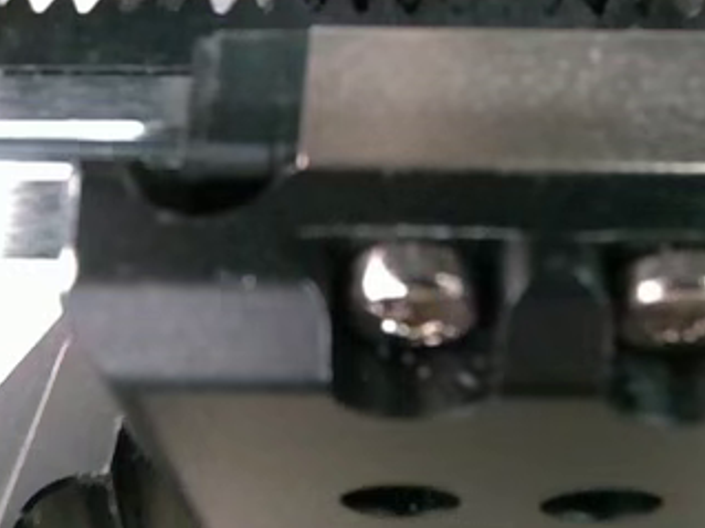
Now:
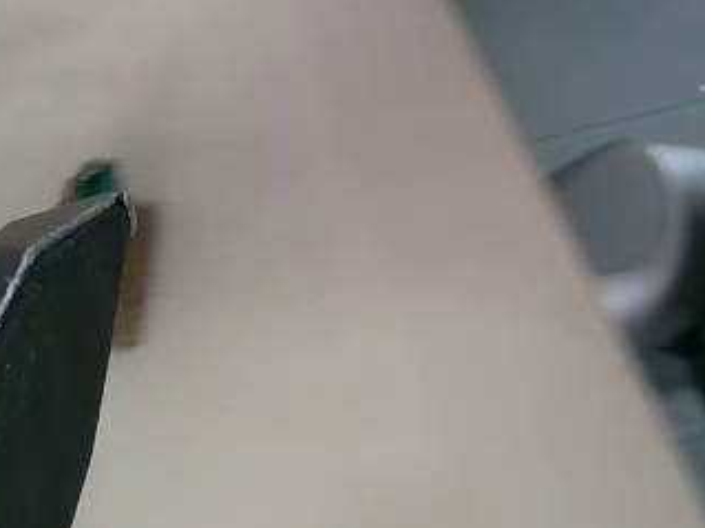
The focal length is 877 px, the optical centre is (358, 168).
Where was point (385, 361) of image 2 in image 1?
out of view
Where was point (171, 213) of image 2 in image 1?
out of view
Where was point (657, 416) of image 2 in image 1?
out of view
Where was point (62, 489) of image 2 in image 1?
on the gripper
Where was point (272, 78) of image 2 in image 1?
out of view
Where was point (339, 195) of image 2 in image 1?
out of view
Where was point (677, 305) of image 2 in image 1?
out of view
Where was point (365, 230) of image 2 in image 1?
out of view
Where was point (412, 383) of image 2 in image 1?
out of view
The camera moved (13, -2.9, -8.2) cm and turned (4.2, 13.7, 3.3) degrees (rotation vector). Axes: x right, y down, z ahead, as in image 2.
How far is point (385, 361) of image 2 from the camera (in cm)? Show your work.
Same point in image 1: out of view, so can't triangulate
Estimated depth ≈ 19.5 cm
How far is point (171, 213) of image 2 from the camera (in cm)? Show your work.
Same point in image 1: out of view, so can't triangulate
Estimated depth ≈ 22.0 cm
